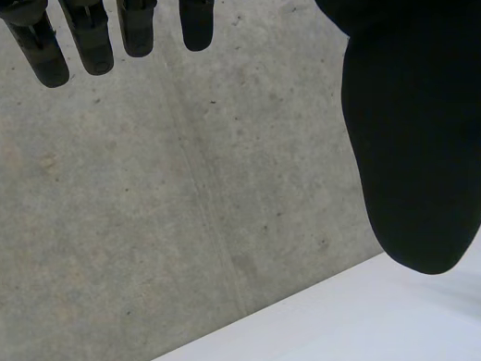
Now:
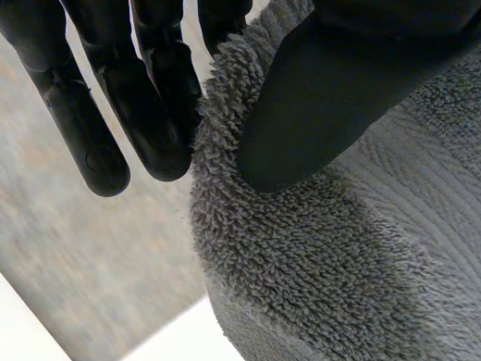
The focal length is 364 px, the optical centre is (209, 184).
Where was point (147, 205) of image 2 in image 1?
[68, 267]
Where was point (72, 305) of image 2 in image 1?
out of view
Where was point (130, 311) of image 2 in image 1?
out of view
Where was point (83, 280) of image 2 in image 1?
out of view
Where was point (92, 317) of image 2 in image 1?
out of view
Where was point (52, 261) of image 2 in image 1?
out of view
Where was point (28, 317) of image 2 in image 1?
out of view
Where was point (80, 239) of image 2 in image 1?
out of view
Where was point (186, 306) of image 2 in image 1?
out of view
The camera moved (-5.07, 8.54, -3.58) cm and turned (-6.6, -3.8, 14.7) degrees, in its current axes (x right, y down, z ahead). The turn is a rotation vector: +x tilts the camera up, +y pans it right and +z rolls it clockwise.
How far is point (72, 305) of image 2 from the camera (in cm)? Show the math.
Same point in image 1: out of view, so can't triangulate
Depth by eye: about 69.6 cm
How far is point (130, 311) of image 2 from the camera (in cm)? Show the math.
Same point in image 1: out of view, so can't triangulate
Depth by eye: about 71.7 cm
